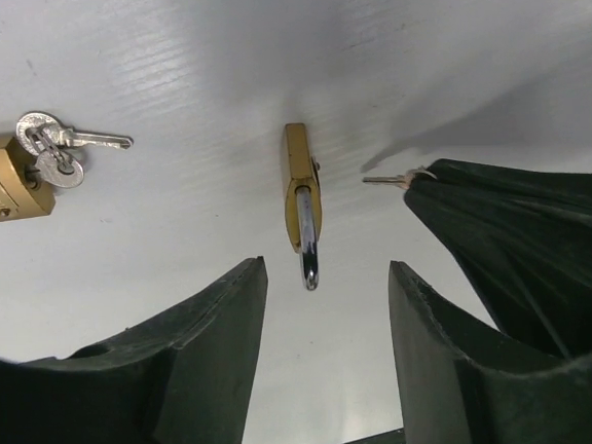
Operator: please estimate depth for the point at column 535, row 211
Answer in cm.
Robot: 12.6
Operator: Is the point at column 295, row 433 or the point at column 185, row 192 the nearer one?
Robot: point at column 185, row 192
Operator: What depth does the camera see the point at column 212, row 306 at, in cm?
Robot: 10.2
